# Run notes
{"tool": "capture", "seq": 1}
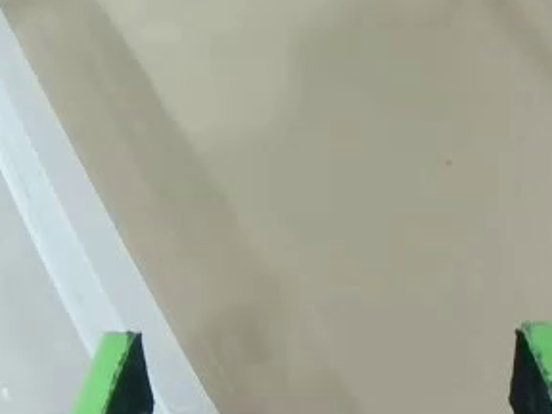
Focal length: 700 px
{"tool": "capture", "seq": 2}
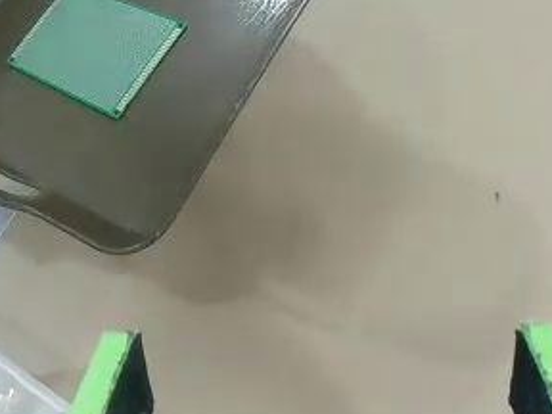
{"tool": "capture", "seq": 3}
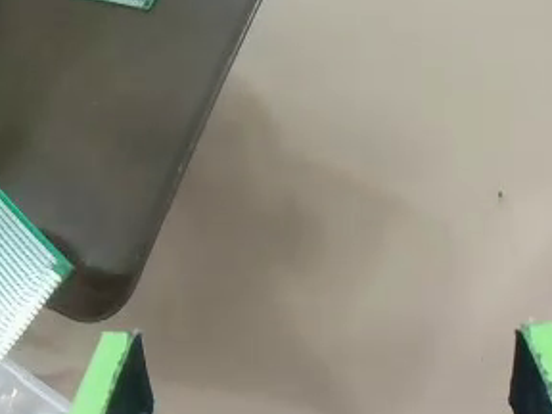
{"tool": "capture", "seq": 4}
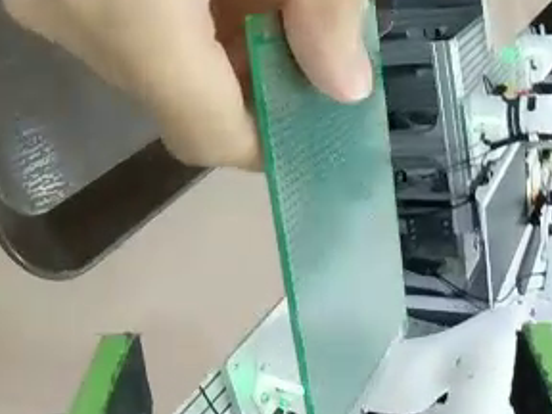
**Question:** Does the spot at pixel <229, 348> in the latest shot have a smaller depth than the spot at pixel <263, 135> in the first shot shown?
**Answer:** no

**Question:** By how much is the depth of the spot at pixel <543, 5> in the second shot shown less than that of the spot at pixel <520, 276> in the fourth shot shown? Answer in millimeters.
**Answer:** 1712 mm

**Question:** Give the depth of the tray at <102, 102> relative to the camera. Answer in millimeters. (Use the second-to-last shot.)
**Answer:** 455 mm

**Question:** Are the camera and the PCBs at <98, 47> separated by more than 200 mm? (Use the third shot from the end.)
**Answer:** yes

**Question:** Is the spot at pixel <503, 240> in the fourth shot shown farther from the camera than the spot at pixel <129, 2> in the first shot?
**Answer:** yes

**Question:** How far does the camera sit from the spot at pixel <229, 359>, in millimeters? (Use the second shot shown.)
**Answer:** 586 mm

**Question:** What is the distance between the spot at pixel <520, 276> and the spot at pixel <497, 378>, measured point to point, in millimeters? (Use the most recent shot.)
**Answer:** 1646 mm

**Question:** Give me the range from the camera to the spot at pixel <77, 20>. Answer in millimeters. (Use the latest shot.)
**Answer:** 142 mm

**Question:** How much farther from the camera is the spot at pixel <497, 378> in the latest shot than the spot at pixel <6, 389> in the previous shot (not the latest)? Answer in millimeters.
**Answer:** 252 mm

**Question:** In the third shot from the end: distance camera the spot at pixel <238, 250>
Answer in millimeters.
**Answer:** 623 mm

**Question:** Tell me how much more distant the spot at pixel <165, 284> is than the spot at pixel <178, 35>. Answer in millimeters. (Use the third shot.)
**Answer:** 162 mm

